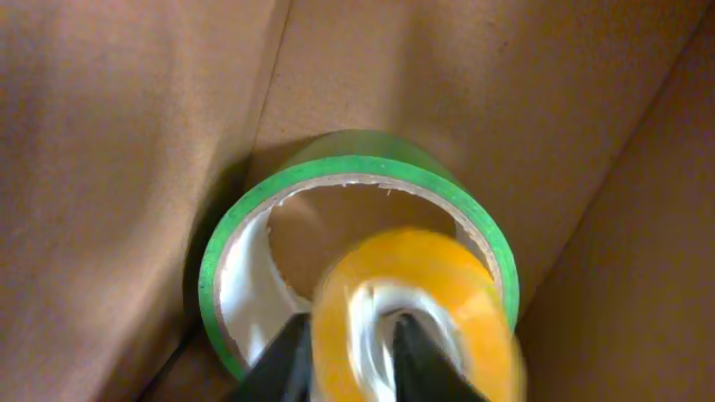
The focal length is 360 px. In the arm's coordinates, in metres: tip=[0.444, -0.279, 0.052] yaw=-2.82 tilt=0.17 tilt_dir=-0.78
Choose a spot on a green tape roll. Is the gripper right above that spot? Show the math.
Green tape roll: pixel (355, 156)
Going straight down, the gripper lands at: (366, 244)
Offset right in the picture: about 0.000 m
Offset up in the picture: about 0.045 m
Picture right, in the arm's axes = (cos(yaw), sin(yaw)) = (cos(-2.82), sin(-2.82)) = (-0.949, -0.316)
Picture up, in the arm's axes = (-sin(yaw), cos(yaw)) = (0.316, -0.949)
Move = offset right * picture right + offset up * picture up = 0.000 * (-0.949, -0.316) + 0.045 * (0.316, -0.949) = (0.014, -0.043) m
Goal = tip + move = (0.444, -0.279) + (0.014, -0.043) = (0.458, -0.322) m
Distance to move = sqrt(0.014^2 + (-0.043)^2) = 0.045 m
Lined up (within 0.02 m)? 0.045 >= 0.02, so no
